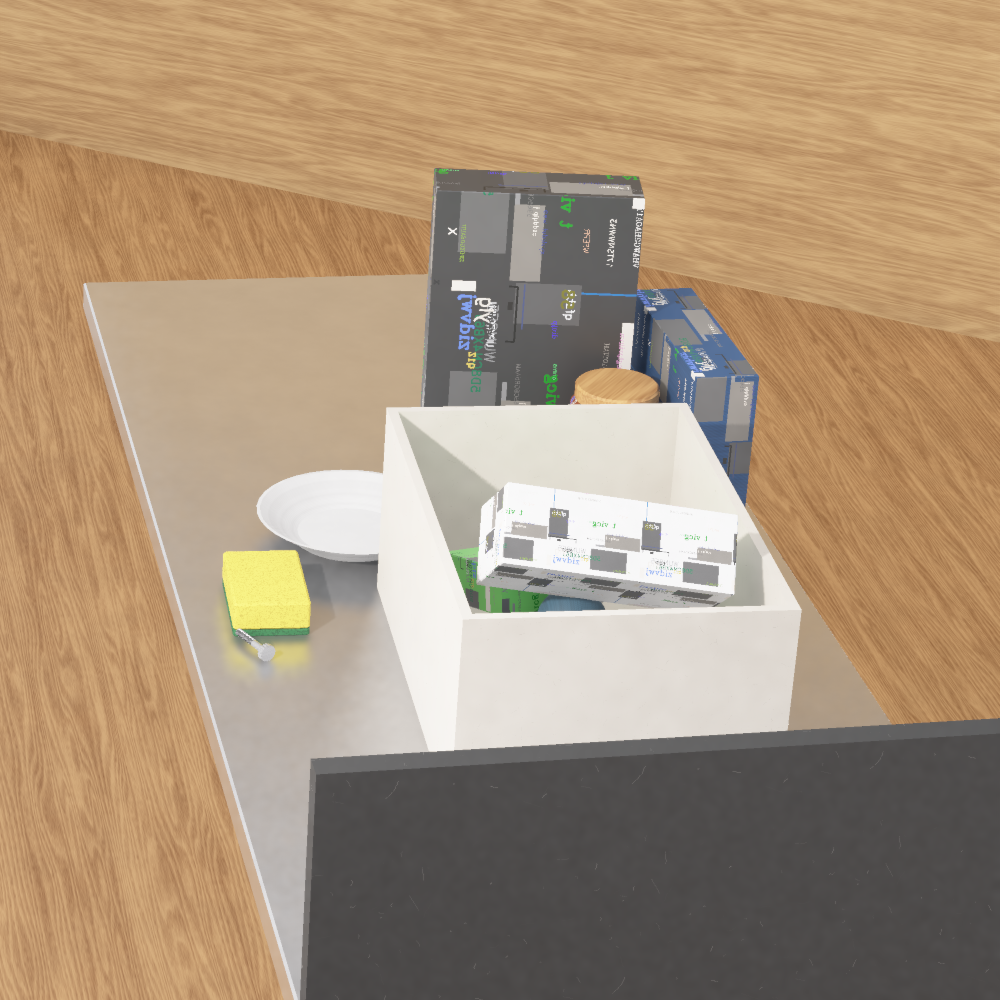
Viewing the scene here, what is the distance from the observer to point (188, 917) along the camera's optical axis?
3.776 meters

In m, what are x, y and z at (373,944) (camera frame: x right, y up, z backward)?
(-0.083, -0.293, -2.175)

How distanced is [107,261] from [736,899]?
3.493 metres

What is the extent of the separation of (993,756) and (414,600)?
60.2 centimetres

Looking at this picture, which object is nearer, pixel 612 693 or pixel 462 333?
pixel 612 693

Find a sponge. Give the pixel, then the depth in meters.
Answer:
(266, 593), 2.764 meters

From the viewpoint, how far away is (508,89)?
5660 mm

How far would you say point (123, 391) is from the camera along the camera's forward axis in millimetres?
3191

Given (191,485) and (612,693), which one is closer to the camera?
(612,693)

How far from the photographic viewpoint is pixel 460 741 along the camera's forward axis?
2493mm

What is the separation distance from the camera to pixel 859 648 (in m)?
4.474

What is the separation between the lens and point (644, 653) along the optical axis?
248.8 cm

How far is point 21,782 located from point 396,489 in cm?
141.8

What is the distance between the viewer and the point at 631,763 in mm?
2158

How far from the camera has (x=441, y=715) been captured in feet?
8.355

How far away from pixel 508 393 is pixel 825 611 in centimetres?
162.5

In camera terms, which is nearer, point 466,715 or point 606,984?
point 606,984

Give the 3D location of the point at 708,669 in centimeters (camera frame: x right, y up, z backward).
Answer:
(15.8, -12.8, -250.4)
